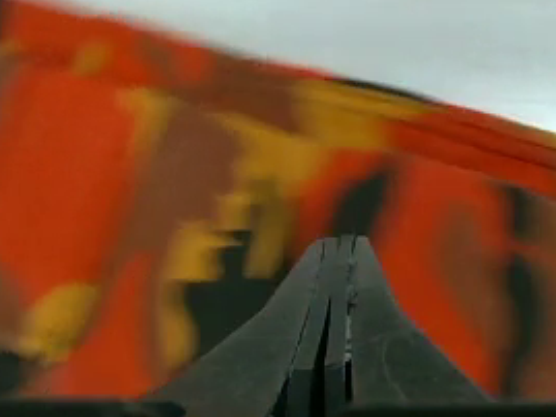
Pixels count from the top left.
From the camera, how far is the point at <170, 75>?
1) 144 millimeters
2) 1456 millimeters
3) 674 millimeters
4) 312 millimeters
4
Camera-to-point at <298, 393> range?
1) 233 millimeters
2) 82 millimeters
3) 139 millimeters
2
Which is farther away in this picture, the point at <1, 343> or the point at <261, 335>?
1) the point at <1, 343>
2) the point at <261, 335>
1
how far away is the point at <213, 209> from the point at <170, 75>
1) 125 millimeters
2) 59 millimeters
2
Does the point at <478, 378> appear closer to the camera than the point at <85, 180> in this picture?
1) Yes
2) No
1
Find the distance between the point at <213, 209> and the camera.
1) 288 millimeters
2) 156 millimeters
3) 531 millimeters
1
